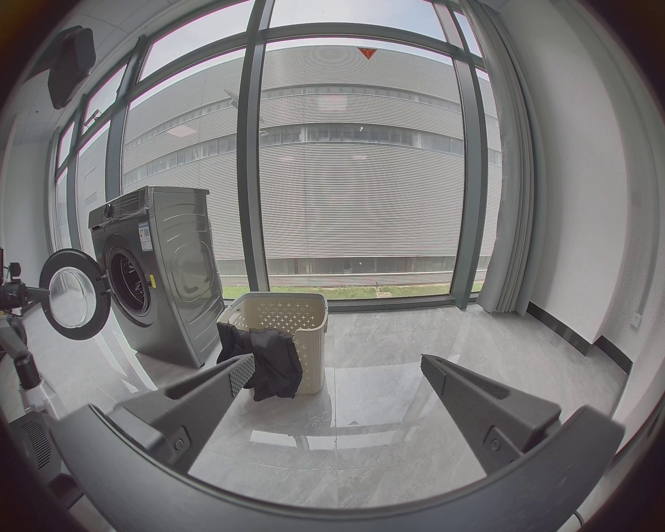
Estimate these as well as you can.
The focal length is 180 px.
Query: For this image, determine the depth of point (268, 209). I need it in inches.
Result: 42.5 inches.
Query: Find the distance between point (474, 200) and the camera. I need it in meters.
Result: 0.973 meters.
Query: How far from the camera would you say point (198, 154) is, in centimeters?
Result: 94.1 centimeters.
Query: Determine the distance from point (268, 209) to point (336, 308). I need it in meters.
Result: 0.803 meters.
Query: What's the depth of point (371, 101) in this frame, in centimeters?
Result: 86.5 centimeters.
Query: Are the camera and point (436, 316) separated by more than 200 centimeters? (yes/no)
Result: No.
